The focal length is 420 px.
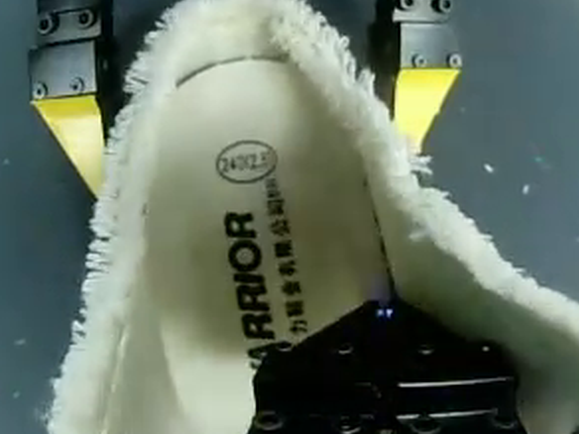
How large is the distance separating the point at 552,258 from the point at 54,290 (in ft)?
0.627

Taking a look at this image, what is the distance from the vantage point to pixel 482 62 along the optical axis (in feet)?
0.508

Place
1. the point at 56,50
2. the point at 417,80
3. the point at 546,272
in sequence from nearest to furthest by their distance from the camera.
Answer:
the point at 56,50, the point at 417,80, the point at 546,272

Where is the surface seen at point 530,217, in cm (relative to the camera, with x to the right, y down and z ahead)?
(9.5, 0.2, 14.8)

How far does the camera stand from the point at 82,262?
0.133 m

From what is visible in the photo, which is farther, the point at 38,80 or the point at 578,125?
the point at 578,125

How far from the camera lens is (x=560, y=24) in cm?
16.3

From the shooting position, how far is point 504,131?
152 millimetres

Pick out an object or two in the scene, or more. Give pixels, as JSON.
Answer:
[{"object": "printed insole", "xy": [203, 288]}]

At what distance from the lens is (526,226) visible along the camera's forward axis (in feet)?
0.485

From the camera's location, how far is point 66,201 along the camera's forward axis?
0.135 m

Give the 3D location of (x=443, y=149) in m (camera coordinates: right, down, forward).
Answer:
(0.057, -0.025, 0.148)

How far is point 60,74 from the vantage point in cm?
9.9

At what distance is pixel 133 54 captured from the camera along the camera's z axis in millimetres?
143

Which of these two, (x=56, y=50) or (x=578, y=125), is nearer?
(x=56, y=50)

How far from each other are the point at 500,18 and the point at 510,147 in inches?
2.54

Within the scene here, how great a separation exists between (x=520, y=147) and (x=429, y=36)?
2.83 inches
